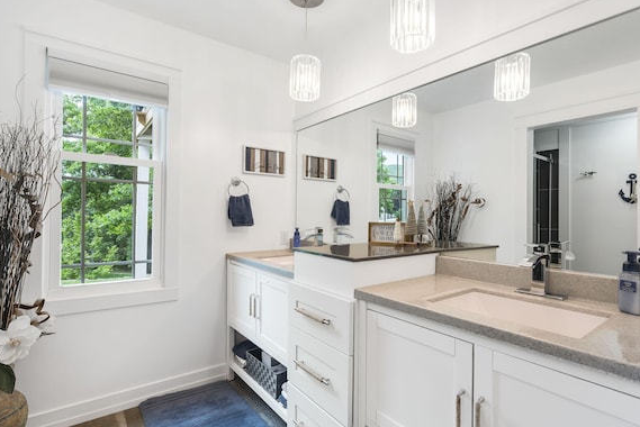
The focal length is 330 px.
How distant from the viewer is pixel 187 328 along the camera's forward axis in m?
2.30

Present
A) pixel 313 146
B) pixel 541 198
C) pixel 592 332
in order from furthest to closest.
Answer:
pixel 313 146
pixel 541 198
pixel 592 332

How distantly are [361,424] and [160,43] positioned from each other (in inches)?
97.4

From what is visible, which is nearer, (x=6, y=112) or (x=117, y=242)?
(x=6, y=112)

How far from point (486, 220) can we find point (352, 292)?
78 cm

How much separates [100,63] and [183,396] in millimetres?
2140

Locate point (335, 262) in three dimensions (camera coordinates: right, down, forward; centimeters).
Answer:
(7, 21, 141)

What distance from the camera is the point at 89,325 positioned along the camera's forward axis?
1.98m

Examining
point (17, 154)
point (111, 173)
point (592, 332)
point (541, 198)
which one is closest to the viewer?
point (592, 332)

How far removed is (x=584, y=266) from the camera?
124 cm

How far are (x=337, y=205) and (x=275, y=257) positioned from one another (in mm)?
598

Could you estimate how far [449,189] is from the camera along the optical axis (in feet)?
5.58

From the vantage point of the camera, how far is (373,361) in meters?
1.25

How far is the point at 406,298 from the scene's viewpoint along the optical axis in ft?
3.85

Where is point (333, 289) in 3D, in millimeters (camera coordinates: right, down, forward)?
(60, 329, 1417)

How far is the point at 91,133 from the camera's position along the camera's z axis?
2.09 meters

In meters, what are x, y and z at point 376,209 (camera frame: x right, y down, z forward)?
(0.36, -0.02, 2.06)

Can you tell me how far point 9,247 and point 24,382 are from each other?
0.84 meters

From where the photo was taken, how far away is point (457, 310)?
1.04 m

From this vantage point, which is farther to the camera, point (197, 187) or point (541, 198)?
point (197, 187)

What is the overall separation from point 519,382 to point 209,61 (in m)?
2.55

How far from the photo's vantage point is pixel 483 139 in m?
1.56

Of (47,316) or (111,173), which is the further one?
(111,173)
